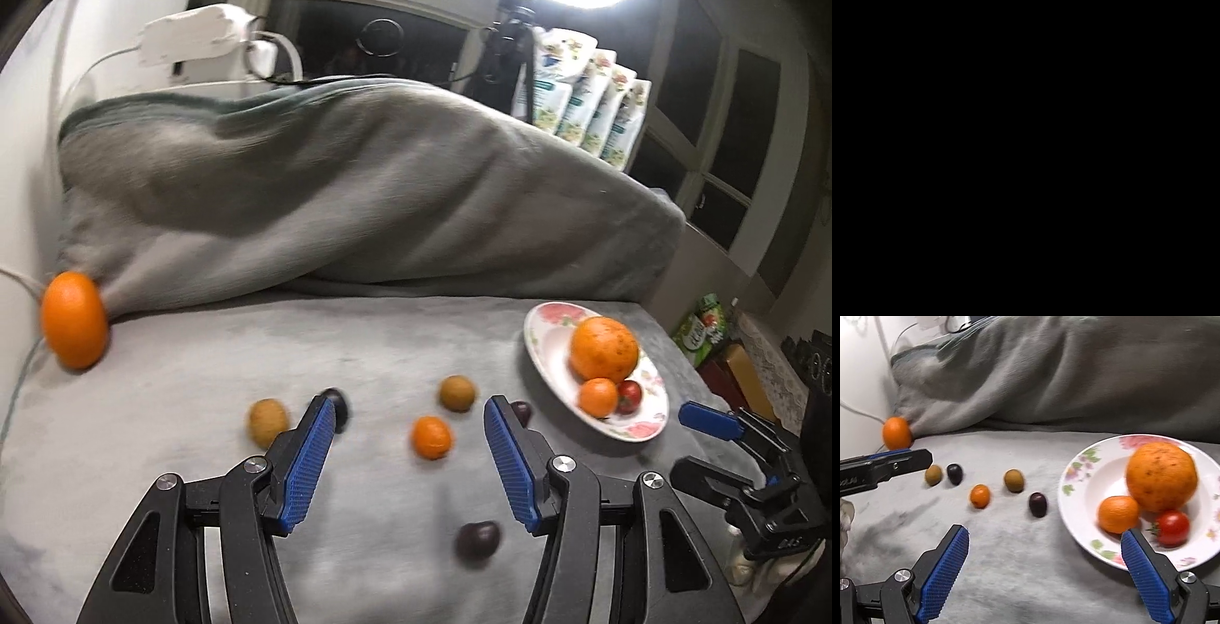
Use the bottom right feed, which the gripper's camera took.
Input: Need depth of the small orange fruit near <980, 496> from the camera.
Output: around 255 mm
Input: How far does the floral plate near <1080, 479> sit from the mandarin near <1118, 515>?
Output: around 66 mm
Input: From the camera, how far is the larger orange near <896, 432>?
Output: around 402 mm
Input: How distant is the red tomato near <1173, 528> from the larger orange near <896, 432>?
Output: around 471 mm
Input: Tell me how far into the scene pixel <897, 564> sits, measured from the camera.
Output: around 211 mm
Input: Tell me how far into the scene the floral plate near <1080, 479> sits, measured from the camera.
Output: around 233 mm
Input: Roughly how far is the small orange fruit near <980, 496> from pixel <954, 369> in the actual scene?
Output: around 231 mm
